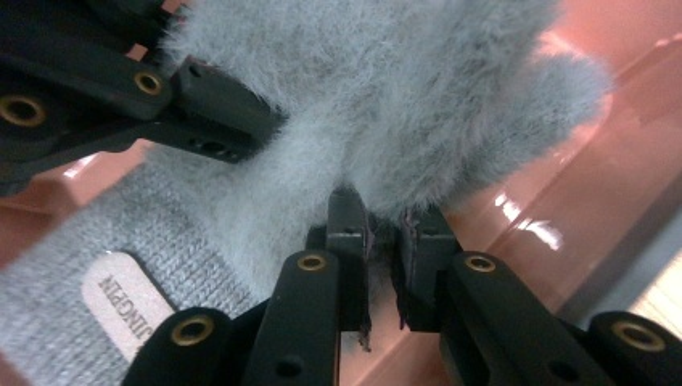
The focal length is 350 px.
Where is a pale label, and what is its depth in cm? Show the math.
Pixel: (121, 307)
Opposite edges: (99, 322), (151, 282)
Span in pixels = √((151 − 99)² + (322 − 282)²) = 66 px
Physical span ≈ 1.5 cm
Distance = focal length × physical span ÷ span in pixels = 350 × 1.5 ÷ 66 = 8.0 cm
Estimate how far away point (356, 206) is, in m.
0.085
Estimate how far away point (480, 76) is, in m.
0.080
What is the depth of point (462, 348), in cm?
6.5
